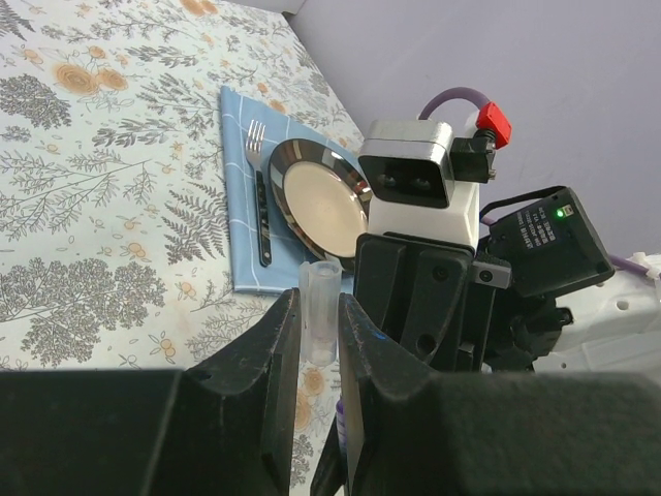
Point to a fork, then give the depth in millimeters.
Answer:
(258, 155), 546 millimeters

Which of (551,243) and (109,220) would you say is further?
(109,220)

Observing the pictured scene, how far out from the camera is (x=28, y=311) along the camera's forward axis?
29.8cm

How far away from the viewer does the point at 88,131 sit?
15.81 inches

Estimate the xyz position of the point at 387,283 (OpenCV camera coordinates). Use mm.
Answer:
(32, 16, 199)

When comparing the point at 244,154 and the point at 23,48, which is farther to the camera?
the point at 244,154

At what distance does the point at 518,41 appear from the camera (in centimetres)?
66.1

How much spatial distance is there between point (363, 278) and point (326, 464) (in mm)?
86

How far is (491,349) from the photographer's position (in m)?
0.302

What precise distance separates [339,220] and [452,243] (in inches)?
15.57

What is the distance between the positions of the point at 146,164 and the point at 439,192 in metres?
0.345

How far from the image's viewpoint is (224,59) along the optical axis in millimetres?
616

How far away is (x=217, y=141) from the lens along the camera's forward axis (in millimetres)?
519

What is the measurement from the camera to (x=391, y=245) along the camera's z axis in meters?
0.202

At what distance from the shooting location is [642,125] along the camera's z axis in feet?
1.975

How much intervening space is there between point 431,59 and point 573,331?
60.5 centimetres

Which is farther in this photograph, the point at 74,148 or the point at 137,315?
the point at 74,148

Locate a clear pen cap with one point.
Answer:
(320, 305)

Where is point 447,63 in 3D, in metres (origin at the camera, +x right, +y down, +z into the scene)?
(0.227, -0.341, 0.730)
